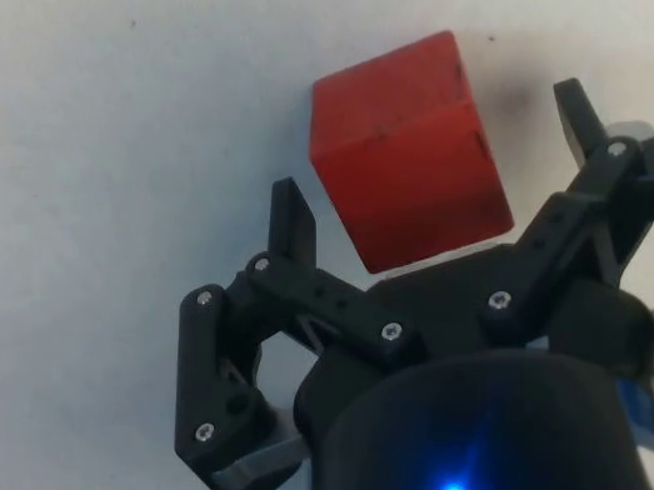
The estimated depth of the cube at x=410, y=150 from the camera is 212 mm.
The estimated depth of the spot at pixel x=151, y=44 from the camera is 250 mm.
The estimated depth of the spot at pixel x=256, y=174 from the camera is 279 mm.
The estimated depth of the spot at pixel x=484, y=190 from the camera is 219 mm.
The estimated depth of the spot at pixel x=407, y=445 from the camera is 114 mm.
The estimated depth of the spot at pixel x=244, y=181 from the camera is 281 mm.
